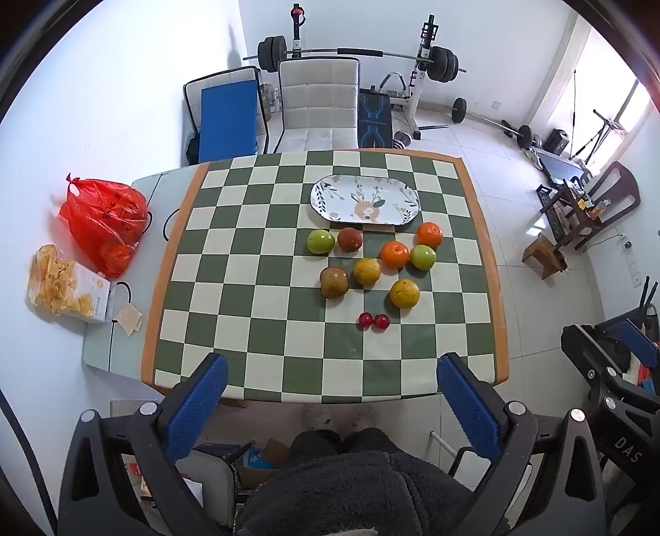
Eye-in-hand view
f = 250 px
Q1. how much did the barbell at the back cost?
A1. Can't tell, the photo doesn't show its price.

Q2. Depth-wise, the floral plate seen at <365, 200> or the checkered table seen at <264, 313>: which comes first?
A2. checkered table

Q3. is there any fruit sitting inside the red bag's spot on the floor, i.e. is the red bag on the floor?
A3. No, the red bag is up on the pale surface beside the checkered table.

Q4. Camera-to-spot at <423, 102> range (centimetres)? Digits only.
A4. 199.3

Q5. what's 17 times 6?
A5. It's 102.

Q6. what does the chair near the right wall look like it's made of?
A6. It looks like brown molded plastic.

